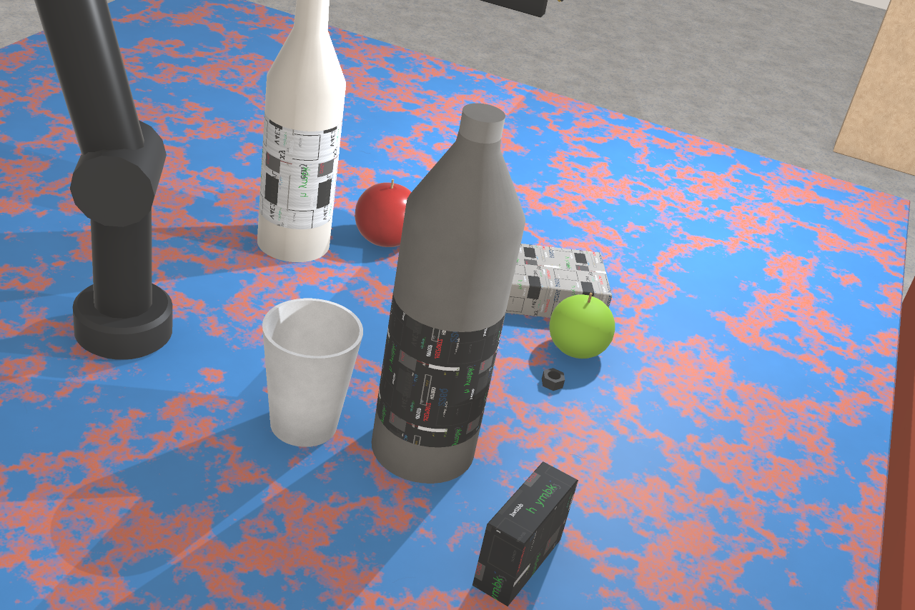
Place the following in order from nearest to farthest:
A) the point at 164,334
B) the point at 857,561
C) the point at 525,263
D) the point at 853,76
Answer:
1. the point at 857,561
2. the point at 164,334
3. the point at 525,263
4. the point at 853,76

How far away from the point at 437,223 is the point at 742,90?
328.1 cm

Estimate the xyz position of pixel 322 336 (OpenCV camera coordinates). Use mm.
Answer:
(-113, 27, 912)

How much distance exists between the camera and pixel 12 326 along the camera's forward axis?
0.97 meters

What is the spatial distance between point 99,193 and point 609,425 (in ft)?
1.58

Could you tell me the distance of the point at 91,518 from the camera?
80.5 centimetres

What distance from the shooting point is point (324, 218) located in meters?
1.11

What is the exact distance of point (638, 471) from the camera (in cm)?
94.2

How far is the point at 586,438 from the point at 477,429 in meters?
0.13

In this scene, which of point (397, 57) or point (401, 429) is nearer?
point (401, 429)

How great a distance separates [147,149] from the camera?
2.898 feet

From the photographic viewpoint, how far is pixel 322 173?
1076 mm

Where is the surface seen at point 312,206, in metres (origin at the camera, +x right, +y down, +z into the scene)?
(-0.145, -0.099, 1.092)

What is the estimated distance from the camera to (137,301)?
3.102 feet

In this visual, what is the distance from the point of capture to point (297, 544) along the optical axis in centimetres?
81.5

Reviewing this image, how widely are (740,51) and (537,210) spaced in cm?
312.3

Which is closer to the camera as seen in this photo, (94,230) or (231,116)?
(94,230)

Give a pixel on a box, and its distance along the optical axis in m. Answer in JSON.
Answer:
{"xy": [524, 533], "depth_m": 0.768}

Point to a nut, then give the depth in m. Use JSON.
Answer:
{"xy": [552, 379], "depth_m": 1.012}
